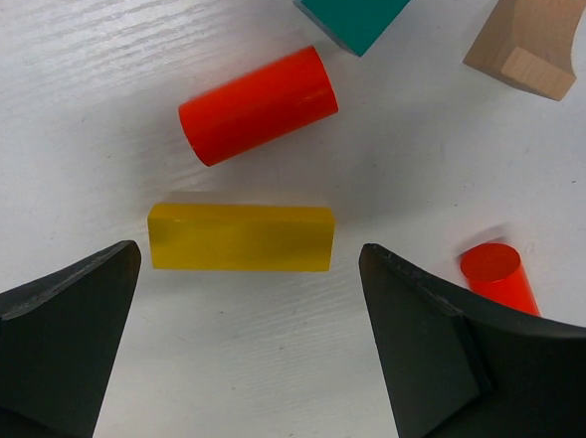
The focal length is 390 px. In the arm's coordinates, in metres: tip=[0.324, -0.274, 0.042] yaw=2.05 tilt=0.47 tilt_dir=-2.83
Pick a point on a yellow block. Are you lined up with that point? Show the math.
Yellow block: pixel (193, 236)
Going straight down, the gripper lands at: (248, 241)
Offset right in the picture ≈ -0.021 m
Offset up in the picture ≈ 0.002 m
Picture right, in the arm's axes = (cos(yaw), sin(yaw)) = (cos(2.05), sin(2.05)) = (-0.461, 0.887)
Picture up, in the arm's axes = (-sin(yaw), cos(yaw)) = (-0.887, -0.461)
Move = offset right × picture right + offset up × picture up = -0.021 × (-0.461, 0.887) + 0.002 × (-0.887, -0.461) = (0.008, -0.020) m
New position = tip + move = (0.324, -0.274) + (0.008, -0.020) = (0.332, -0.294) m
Distance to move = √(0.008² + (-0.020)²) = 0.022 m
Lined up (within 0.02 m)? 0.022 ≥ 0.02, so no
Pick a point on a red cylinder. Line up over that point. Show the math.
Red cylinder: pixel (284, 95)
Going straight down, the gripper lands at: (248, 241)
Offset right in the picture ≈ 0.011 m
Offset up in the picture ≈ 0.058 m
Picture right, in the arm's axes = (cos(yaw), sin(yaw)) = (cos(2.05), sin(2.05)) = (-0.461, 0.887)
Picture up, in the arm's axes = (-sin(yaw), cos(yaw)) = (-0.887, -0.461)
Move = offset right × picture right + offset up × picture up = 0.011 × (-0.461, 0.887) + 0.058 × (-0.887, -0.461) = (-0.057, -0.017) m
New position = tip + move = (0.324, -0.274) + (-0.057, -0.017) = (0.267, -0.291) m
Distance to move = √((-0.057)² + (-0.017)²) = 0.059 m
Lined up before the move (within 0.02 m)? 0.059 ≥ 0.02, so no
